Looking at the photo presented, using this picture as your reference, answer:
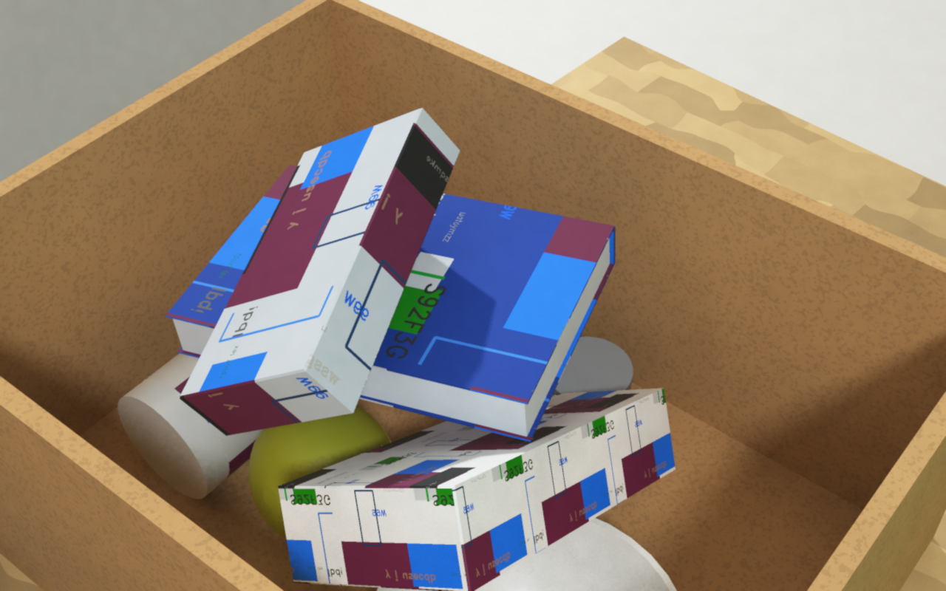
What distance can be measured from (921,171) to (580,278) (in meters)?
1.52

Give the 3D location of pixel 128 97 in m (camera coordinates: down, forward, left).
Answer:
(-0.171, 1.070, 0.299)

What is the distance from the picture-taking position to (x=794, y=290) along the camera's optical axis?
1.900 feet

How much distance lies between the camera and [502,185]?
2.211ft

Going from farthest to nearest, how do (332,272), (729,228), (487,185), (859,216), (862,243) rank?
(859,216) > (487,185) > (729,228) > (862,243) > (332,272)

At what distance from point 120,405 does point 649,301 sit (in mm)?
278

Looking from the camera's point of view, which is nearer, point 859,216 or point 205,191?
point 205,191

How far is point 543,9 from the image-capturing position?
2256 millimetres

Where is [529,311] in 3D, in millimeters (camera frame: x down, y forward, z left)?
(7, 536, -25)

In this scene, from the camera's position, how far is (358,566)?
481mm

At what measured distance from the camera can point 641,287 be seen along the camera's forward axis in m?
0.65

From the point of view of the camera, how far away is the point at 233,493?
645 mm

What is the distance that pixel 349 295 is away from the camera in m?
0.49

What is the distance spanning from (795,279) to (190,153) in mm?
313

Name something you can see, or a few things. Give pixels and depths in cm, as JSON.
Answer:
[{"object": "box", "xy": [473, 495], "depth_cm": 46.0}]

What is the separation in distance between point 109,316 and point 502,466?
27.2cm

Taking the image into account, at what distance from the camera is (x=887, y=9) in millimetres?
2248

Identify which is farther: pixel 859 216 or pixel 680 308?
pixel 859 216
